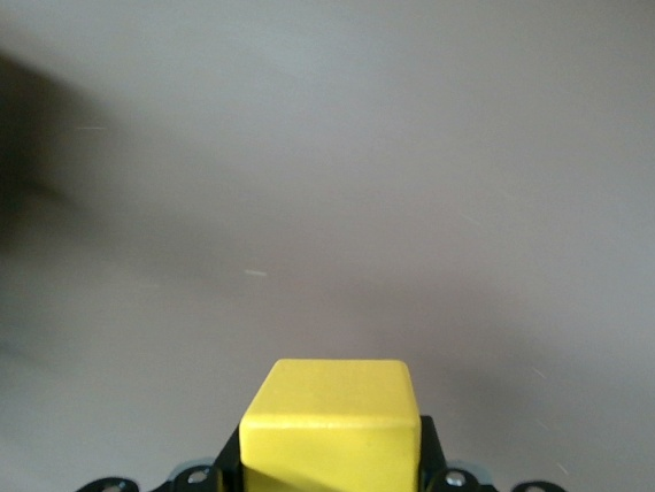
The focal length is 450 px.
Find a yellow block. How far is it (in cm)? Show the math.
Pixel: (330, 428)
Edge pixels: (241, 455), (418, 455)
Span in the image = 418 - 241 = 177 px
Actual span ≈ 5.2 cm
Distance = focal length * actual span / span in the image = 450 * 5.2 / 177 = 13.2 cm
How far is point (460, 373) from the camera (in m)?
0.403
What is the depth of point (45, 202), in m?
0.402
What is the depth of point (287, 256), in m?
0.394
